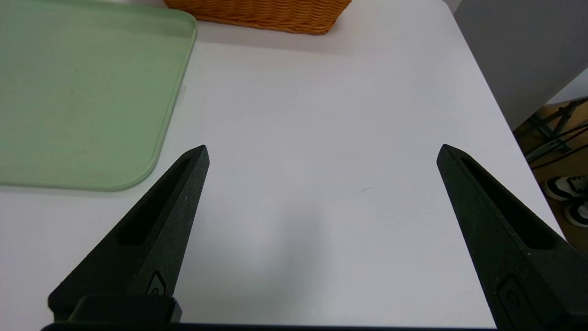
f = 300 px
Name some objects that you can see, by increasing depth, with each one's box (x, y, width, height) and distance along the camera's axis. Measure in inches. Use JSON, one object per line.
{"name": "black metal stand", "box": [43, 145, 545, 186], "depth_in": 2.7}
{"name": "green tray", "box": [0, 0, 196, 190], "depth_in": 12.2}
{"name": "black and white shoe", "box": [543, 176, 45, 25], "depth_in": 50.9}

